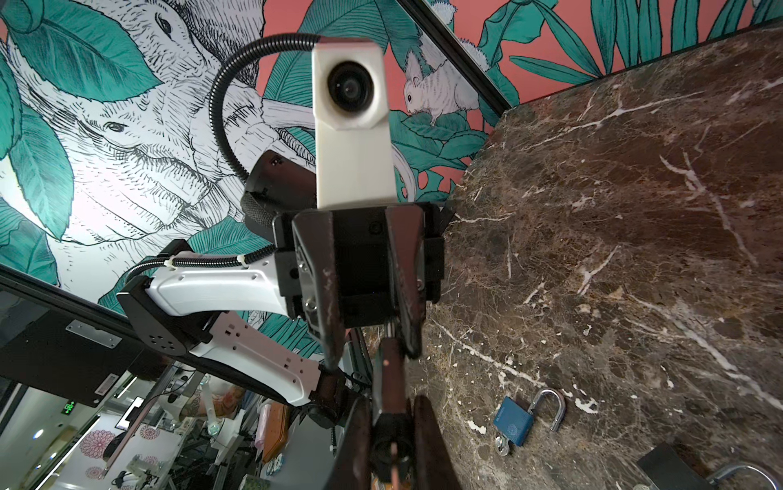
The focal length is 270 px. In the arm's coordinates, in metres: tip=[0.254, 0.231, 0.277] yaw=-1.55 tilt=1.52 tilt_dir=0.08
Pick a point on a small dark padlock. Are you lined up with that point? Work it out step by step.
Small dark padlock: pixel (388, 373)
Spot straight below the gripper: below the image
Gap right in the image ~ 0.015 m
Gap up in the image ~ 0.000 m
Image right, in the arm's axes = (cos(yaw), sin(yaw)) = (cos(-1.55), sin(-1.55)) = (0.021, -1.000)
Image up, in the arm's axes = (-sin(yaw), cos(yaw)) = (1.000, 0.021)
Move = gap right * image right + gap up * image up = 0.015 * (0.021, -1.000) + 0.000 * (1.000, 0.021) = (0.000, -0.015) m
Target = tip + move = (0.254, 0.231) + (0.000, -0.015) = (0.254, 0.216) m
Length of the move = sqrt(0.000**2 + (-0.015)**2) = 0.015 m
Lined up (within 0.02 m)? 0.015 < 0.02, so yes
